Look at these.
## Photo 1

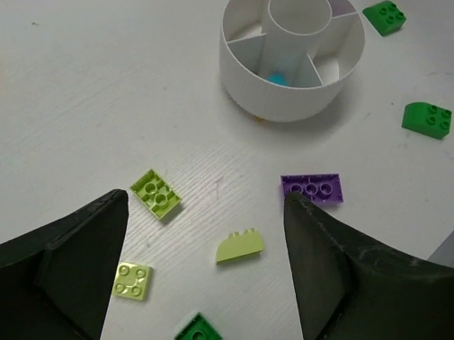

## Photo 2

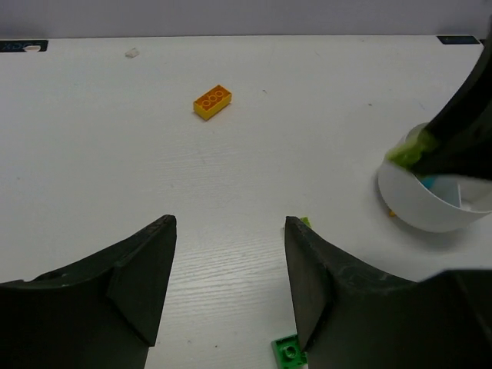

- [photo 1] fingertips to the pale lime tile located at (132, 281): 22.4 cm.
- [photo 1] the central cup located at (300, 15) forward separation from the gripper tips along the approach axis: 27.3 cm.
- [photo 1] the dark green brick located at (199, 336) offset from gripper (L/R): Left: 1.1 cm.
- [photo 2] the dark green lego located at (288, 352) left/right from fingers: Right: 6.0 cm.
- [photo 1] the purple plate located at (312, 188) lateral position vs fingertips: Right: 10.6 cm.
